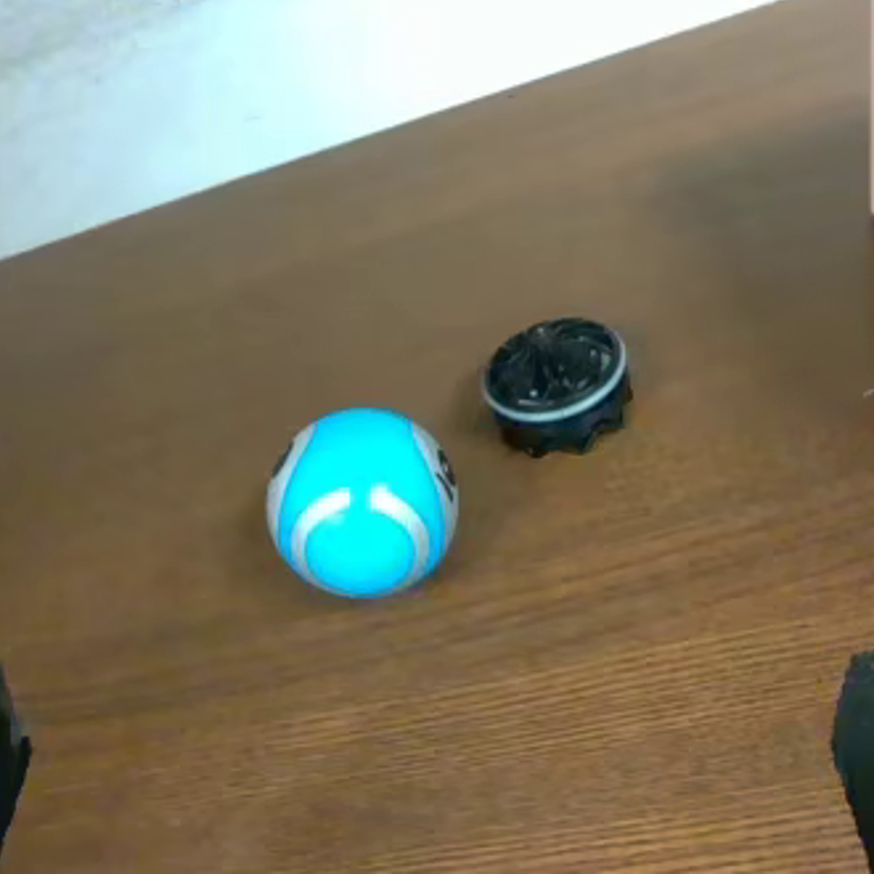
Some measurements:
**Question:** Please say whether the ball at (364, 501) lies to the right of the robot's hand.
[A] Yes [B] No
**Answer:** B

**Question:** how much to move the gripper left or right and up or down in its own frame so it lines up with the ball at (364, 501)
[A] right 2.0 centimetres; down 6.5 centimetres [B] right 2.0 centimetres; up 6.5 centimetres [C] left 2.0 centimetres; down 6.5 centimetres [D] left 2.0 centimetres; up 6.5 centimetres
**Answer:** C

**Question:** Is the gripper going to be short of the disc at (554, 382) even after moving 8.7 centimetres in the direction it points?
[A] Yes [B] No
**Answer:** A

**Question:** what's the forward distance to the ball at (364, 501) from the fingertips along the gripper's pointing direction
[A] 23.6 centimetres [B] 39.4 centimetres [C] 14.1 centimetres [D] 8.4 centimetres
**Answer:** C

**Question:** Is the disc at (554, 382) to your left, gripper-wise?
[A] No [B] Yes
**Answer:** A

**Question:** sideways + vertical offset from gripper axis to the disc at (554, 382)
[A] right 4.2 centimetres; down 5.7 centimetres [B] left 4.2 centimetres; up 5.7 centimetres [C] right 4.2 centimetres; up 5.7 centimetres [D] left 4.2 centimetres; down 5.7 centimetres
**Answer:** A

